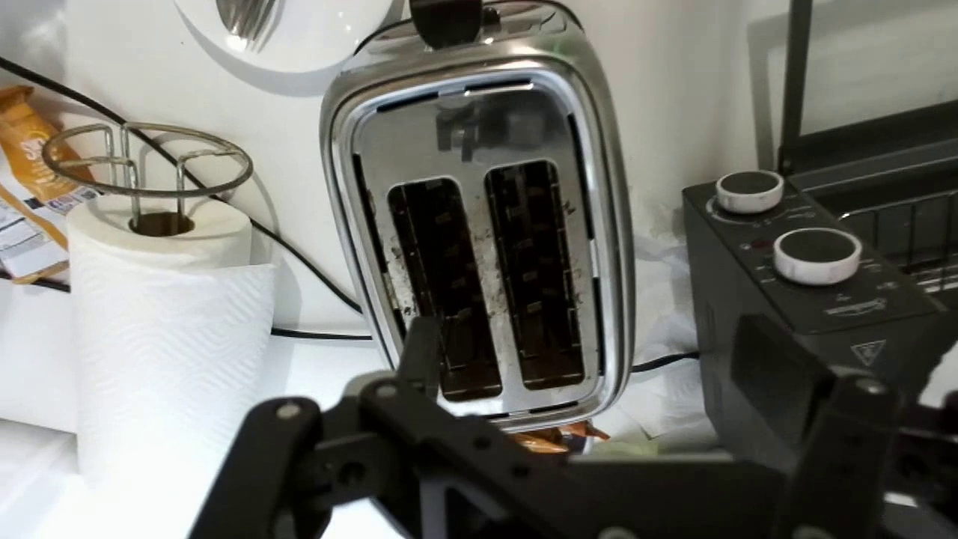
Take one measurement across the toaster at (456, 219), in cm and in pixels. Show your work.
Actual size ≈ 14.6 cm
Edges: (341, 237), (626, 194)
Size in pixels = √((626 − 341)² + (237 − 194)²) = 288 px
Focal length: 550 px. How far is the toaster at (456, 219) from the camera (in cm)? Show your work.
Depth = focal length × actual size / size in pixels = 550 × 14.6 / 288 = 27.9 cm
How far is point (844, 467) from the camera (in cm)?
8.4
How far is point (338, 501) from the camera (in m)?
0.115
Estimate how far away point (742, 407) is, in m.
0.410
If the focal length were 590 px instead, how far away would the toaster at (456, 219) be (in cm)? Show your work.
Depth = focal length × actual size / size in pixels = 590 × 14.6 / 288 = 29.9 cm
